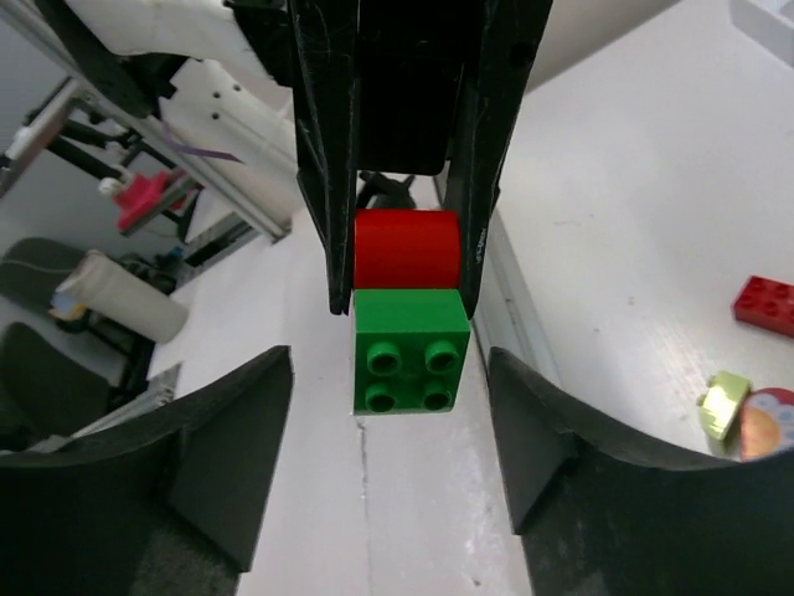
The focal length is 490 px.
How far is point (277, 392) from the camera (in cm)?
13.4
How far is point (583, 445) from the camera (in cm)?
7.6
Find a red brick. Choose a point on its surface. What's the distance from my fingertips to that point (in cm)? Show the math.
Where the fingertips would meet: pixel (388, 357), depth ≈ 14.9 cm
Red brick: pixel (407, 248), depth ≈ 14.4 cm
Ahead = object depth - fingertip depth = 14.4 - 14.9 = -0.5 cm
Right of the fingertips ≈ 0.6 cm
Down from the fingertips ≈ -3.3 cm
Distance = √(ahead² + right² + down²) = √((-0.5)² + 0.6² + (-3.3)²) = 3.4 cm
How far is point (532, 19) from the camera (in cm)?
14.5
